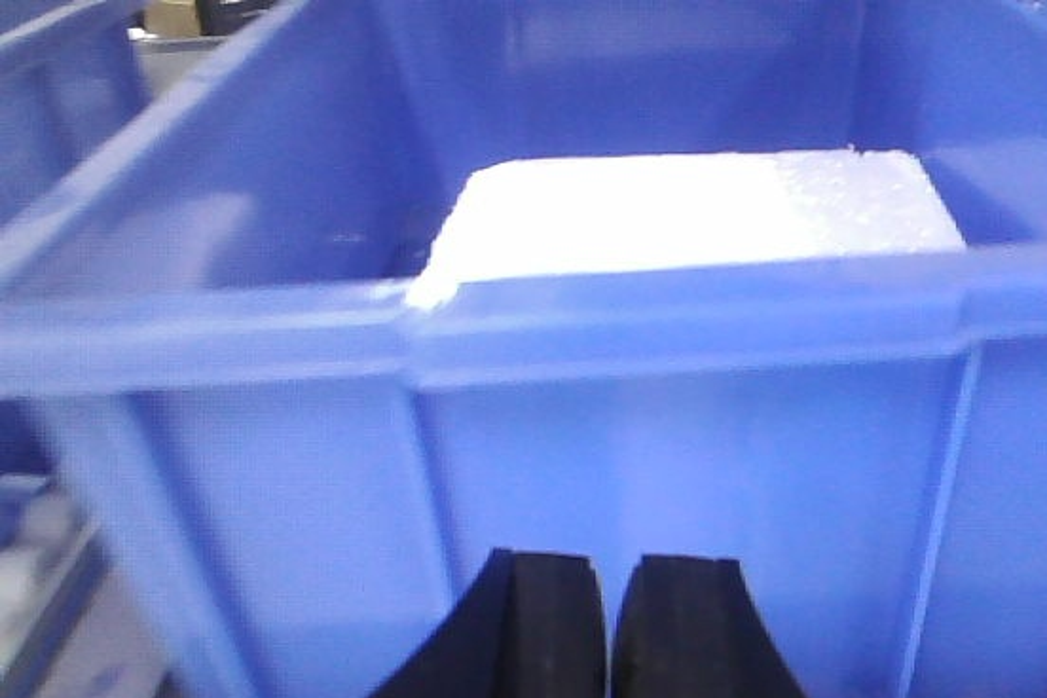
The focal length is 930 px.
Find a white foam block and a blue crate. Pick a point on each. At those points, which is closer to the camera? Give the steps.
White foam block: at (704, 209), depth ≈ 46.4 cm
Blue crate: at (666, 458), depth ≈ 24.4 cm
Compare the depths: 24.4 < 46.4
Closer: blue crate
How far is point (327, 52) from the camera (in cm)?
49.4
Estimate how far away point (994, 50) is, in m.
0.413
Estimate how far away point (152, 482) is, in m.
0.241
